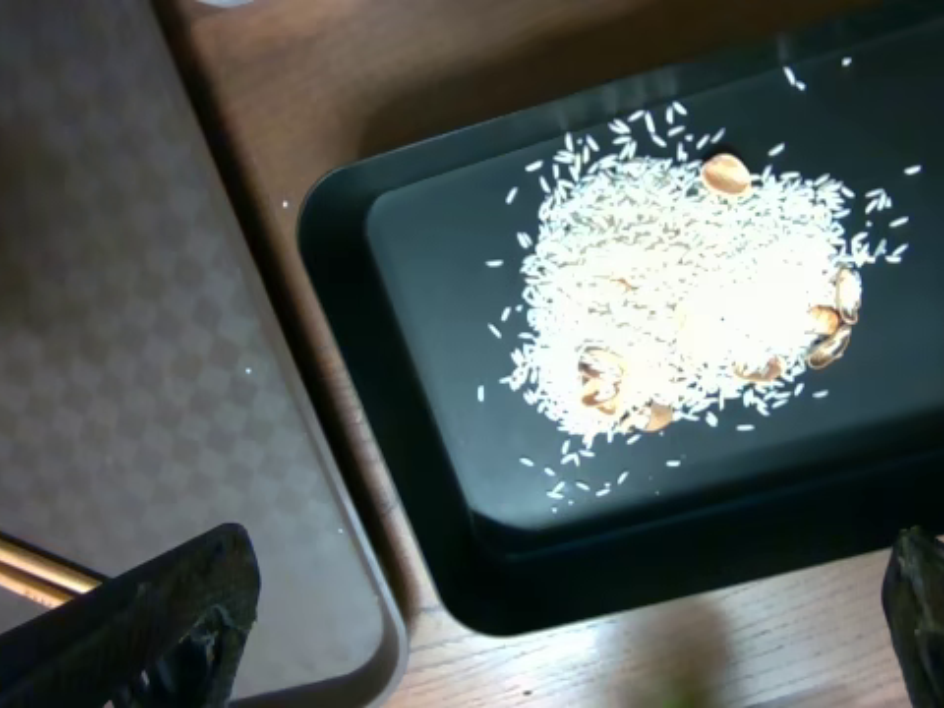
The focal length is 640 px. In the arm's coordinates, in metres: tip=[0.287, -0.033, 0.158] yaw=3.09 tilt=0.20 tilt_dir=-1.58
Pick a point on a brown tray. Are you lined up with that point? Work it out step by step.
Brown tray: pixel (128, 425)
Where the gripper would land: (568, 344)
Gap right in the image ≈ -0.188 m
Gap up in the image ≈ -0.038 m
Image right, in the arm's axes = (cos(yaw), sin(yaw)) = (cos(3.09), sin(3.09)) = (-0.999, 0.052)
Image up, in the arm's axes = (-sin(yaw), cos(yaw)) = (-0.052, -0.999)
Move = gap right · image right + gap up · image up = -0.188 · (-0.999, 0.052) + (-0.038) · (-0.052, -0.999) = (0.190, 0.028) m
Goal = tip + move = (0.287, -0.033) + (0.190, 0.028) = (0.477, -0.005) m
Length of the move = √(0.190² + 0.028²) = 0.192 m
Lined up (within 0.02 m)? 0.192 ≥ 0.02, so no
